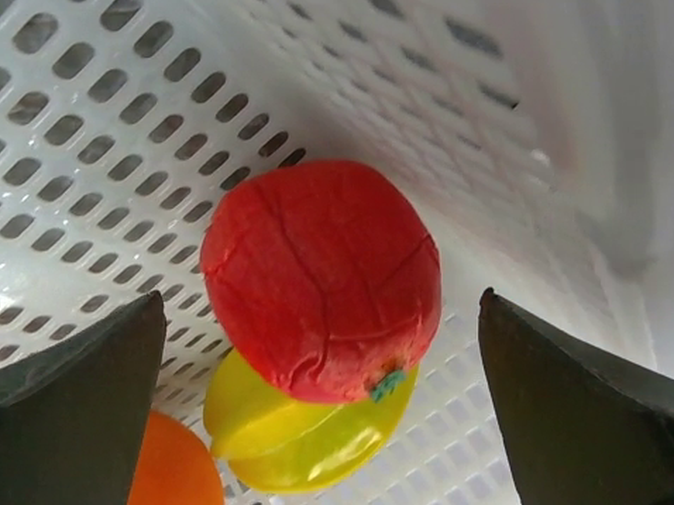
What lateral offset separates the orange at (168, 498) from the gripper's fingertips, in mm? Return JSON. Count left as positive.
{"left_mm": 50}

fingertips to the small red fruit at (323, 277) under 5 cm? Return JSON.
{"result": true}

